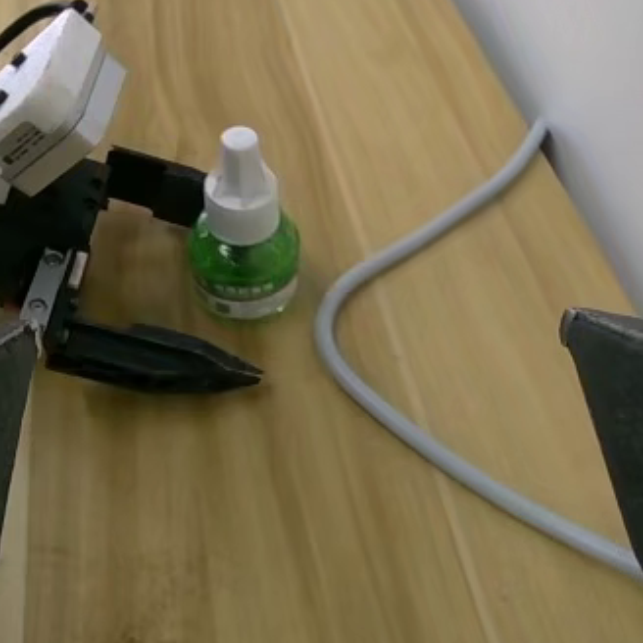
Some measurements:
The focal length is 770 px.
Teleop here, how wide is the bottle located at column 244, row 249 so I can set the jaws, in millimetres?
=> 38 millimetres
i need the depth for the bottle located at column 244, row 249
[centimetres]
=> 28.9 centimetres from the camera.
